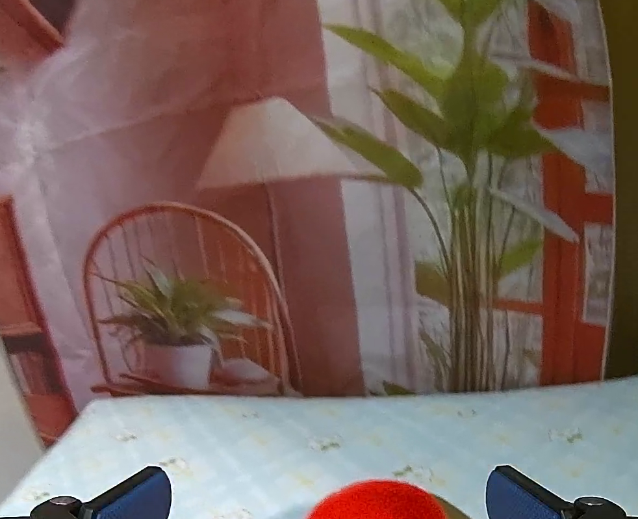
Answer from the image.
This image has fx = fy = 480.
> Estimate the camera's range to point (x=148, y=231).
Looks like 79.6 centimeters.
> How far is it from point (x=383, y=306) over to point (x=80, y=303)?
59.2 centimeters
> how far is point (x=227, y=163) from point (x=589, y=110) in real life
Best guess: 52.5 centimeters.
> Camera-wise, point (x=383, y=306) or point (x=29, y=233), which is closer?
Point (x=383, y=306), I think.
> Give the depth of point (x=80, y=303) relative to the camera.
Depth: 88.5 centimeters.
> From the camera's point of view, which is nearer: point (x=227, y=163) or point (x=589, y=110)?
Looks like point (x=589, y=110).
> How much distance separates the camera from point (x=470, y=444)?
It's 53.9 centimeters away.
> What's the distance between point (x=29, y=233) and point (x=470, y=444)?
Roughly 88.9 centimeters.
